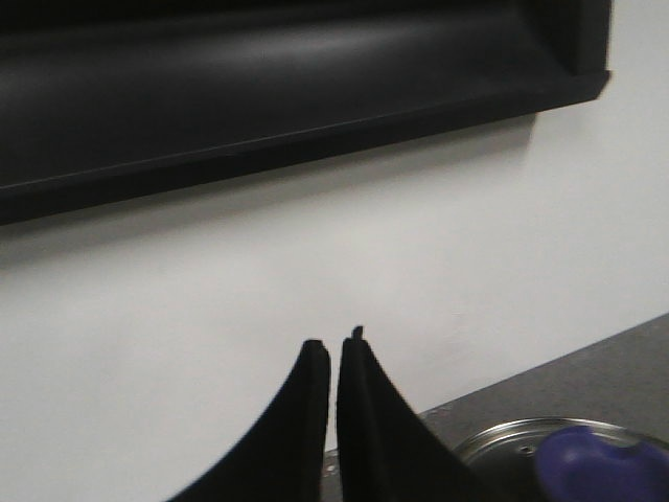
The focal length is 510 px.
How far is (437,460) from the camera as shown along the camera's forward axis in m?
0.069

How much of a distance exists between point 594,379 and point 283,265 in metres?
0.381

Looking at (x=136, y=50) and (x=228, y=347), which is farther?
(x=228, y=347)

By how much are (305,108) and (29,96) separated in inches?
6.41

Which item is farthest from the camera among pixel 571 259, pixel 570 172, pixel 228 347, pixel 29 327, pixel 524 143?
pixel 571 259

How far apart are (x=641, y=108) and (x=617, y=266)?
0.596 ft

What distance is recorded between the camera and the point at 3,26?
11.23 inches

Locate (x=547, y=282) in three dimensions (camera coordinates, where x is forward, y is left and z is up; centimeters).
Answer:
(57.1, -23.4, -5.8)

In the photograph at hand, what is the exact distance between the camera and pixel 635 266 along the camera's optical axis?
2.047ft

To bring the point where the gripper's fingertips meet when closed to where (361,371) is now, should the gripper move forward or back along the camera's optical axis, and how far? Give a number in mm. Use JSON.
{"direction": "back", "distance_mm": 23}

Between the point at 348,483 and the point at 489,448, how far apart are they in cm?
24.8

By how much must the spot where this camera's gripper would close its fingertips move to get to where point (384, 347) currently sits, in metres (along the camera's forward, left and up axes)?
(0.388, -0.048, -0.082)

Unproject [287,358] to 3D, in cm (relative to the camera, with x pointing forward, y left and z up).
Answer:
(46.2, 4.2, -11.5)

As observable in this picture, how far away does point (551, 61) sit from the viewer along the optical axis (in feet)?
1.384

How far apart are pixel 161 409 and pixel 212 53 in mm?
283

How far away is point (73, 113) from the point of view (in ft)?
1.003

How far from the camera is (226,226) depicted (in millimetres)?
402

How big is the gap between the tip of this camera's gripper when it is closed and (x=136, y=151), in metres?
0.236

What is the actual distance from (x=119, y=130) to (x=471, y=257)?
349 millimetres

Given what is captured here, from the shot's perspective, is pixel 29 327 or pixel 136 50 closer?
pixel 136 50

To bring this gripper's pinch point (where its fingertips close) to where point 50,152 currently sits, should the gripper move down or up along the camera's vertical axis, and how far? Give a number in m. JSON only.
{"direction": "up", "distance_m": 0.077}

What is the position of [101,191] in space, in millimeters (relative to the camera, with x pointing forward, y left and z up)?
(297, 134, 22)

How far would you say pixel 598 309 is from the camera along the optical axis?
61.9 cm

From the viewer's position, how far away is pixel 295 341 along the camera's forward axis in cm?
46.0

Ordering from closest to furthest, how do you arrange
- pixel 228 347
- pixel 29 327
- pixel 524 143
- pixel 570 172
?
pixel 29 327
pixel 228 347
pixel 524 143
pixel 570 172

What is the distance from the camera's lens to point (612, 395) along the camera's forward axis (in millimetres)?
545
